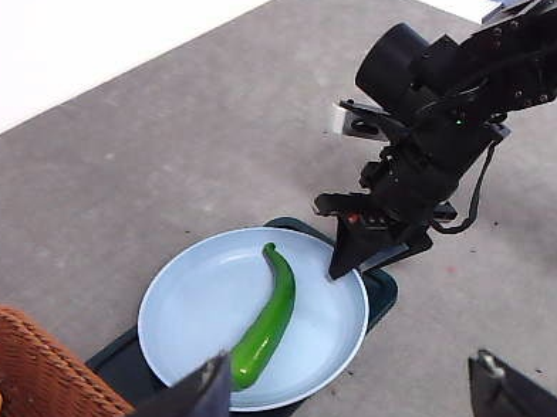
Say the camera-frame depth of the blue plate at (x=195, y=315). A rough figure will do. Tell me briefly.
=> Maybe 600 millimeters.
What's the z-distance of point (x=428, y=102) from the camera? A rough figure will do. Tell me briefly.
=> Somewhere near 478 millimeters.
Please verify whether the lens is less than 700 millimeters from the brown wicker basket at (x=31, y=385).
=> yes
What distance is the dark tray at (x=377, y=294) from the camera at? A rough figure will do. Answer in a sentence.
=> It's about 610 millimeters away.
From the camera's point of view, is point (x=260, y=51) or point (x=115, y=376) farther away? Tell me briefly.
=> Looks like point (x=260, y=51).
